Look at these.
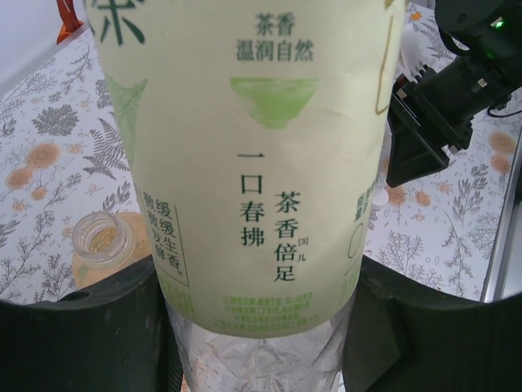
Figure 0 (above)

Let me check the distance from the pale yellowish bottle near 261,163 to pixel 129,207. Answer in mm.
Best guess: 384mm.
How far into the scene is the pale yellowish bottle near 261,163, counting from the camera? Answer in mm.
Looks like 56mm.
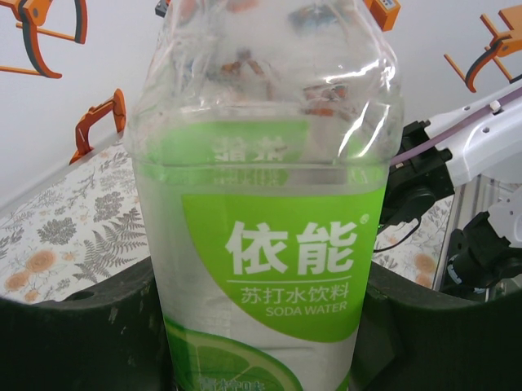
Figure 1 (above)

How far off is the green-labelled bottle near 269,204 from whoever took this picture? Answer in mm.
It's 60mm away.
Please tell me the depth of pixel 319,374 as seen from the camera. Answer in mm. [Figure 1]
It's about 82mm away.
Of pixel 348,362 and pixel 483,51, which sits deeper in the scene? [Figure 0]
Pixel 483,51 is the farther one.
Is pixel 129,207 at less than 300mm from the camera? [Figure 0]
no
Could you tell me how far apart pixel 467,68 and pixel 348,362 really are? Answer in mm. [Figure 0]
Around 304mm.
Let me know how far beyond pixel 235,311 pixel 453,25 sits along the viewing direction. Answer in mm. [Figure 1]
By about 536mm.
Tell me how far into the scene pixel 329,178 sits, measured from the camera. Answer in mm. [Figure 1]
Looks like 60mm.
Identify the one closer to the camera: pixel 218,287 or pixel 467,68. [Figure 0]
Pixel 218,287 is closer to the camera.
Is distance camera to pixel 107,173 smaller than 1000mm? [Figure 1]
yes
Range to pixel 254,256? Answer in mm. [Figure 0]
Around 66mm.
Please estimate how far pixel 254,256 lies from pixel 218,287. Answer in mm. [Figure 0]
About 12mm.
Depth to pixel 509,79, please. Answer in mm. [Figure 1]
Depth: 613mm.
